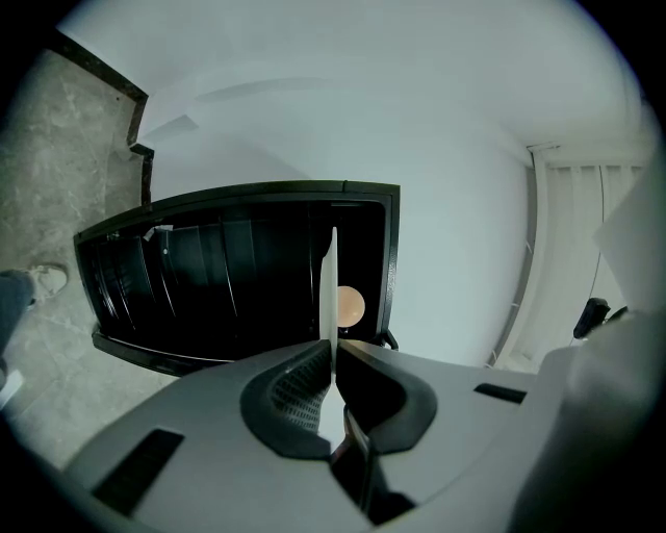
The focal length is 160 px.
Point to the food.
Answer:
(350,306)

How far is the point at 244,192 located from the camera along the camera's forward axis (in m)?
0.24

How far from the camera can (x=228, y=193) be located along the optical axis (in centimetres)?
23.4

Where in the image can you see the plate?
[330, 281]

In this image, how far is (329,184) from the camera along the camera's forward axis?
0.855ft

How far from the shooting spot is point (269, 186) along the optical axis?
243mm

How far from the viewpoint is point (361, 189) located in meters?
0.27

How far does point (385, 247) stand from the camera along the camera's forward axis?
29.9 cm
